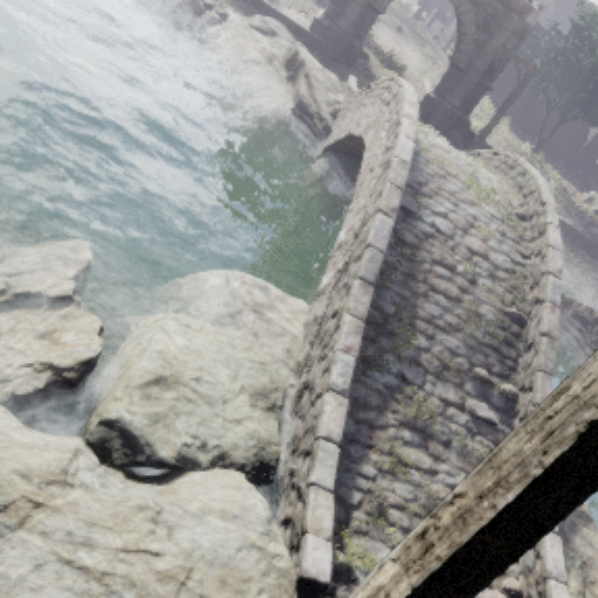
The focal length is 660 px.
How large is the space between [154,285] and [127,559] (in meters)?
6.64

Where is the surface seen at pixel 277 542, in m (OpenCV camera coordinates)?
(-0.19, 2.59, 7.39)

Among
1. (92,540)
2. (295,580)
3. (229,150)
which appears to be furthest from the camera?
(229,150)

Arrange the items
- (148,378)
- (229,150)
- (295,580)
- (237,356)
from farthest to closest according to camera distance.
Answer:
1. (229,150)
2. (237,356)
3. (148,378)
4. (295,580)

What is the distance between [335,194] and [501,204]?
6212 mm

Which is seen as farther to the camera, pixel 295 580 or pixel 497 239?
pixel 497 239

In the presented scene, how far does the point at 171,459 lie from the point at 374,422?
346 centimetres

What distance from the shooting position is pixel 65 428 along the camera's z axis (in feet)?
27.5

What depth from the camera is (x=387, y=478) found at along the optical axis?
378 inches

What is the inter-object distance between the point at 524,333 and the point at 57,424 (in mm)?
8264

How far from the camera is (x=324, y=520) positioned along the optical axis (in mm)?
7776

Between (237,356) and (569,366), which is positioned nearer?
(237,356)

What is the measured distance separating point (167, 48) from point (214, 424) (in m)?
16.7

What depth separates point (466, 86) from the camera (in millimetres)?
27091

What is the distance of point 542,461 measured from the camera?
2.67m

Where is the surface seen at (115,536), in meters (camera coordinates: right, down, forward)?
(-1.64, 2.14, 6.42)

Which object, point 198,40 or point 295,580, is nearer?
point 295,580

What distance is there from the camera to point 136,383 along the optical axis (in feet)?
26.7

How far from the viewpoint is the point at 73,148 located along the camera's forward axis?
14.9 m

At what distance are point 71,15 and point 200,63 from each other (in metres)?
3.97

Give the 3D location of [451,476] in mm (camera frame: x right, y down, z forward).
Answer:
(2382, 2696, 10230)

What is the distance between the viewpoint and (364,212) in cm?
1227

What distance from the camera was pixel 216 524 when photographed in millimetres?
7202
